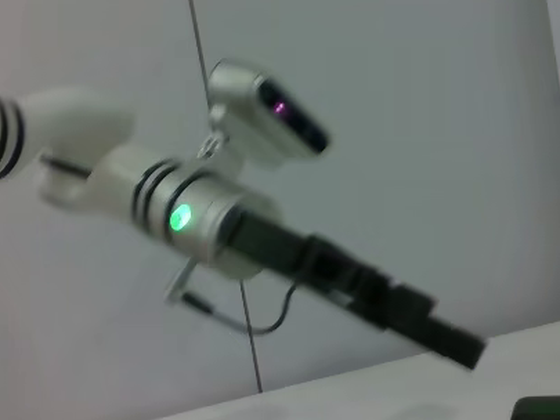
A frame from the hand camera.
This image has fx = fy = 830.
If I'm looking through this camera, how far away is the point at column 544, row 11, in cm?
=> about 89.0 centimeters
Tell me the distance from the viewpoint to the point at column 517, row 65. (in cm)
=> about 88.8 centimeters
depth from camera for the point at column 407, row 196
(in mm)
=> about 870 millimeters
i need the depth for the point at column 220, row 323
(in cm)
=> about 83.8 centimeters
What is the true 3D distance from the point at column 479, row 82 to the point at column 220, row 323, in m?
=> about 0.368 meters
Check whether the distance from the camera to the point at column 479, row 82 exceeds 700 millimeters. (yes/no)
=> yes
